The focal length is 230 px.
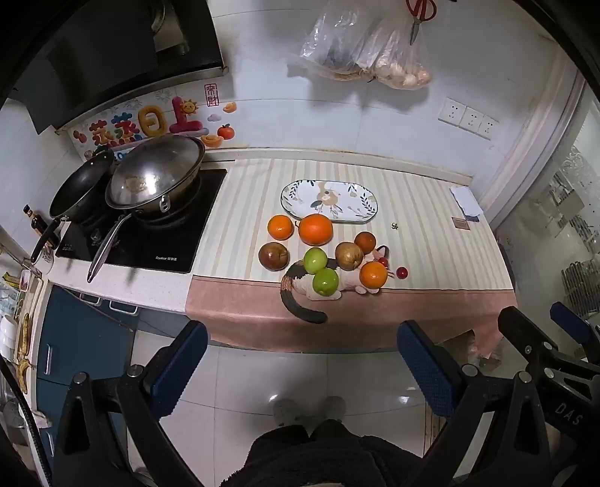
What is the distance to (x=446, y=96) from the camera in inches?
19.47

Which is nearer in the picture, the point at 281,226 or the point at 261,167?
the point at 281,226

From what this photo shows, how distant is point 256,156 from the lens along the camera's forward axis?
2.508 ft

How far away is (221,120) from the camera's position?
2.109ft

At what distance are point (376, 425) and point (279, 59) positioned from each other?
1.612m

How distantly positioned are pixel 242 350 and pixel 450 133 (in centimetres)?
139.7

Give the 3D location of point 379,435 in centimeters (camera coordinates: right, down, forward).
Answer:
(42.1, 98.3, 90.9)

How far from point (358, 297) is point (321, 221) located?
0.198 m

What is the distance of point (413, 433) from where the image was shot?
2.936ft

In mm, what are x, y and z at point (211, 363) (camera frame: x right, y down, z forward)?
(-498, 608, 1099)

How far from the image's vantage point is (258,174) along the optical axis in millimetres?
726

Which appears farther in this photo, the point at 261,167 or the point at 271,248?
the point at 261,167

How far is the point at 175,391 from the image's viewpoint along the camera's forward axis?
76 millimetres

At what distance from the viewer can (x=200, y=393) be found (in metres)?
1.001

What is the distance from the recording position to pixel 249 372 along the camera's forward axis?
1091 millimetres

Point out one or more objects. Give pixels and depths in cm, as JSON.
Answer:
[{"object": "cat-shaped mat", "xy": [302, 286], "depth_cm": 52.2}, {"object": "empty oval patterned plate", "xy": [329, 202], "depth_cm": 65.8}, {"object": "wok", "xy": [156, 176], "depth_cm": 46.0}, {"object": "striped counter cloth", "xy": [240, 209], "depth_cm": 64.1}]

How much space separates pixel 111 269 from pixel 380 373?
4.355 feet

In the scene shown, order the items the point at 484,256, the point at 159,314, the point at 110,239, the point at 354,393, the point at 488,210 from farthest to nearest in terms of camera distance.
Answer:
the point at 354,393 > the point at 488,210 > the point at 484,256 > the point at 159,314 > the point at 110,239
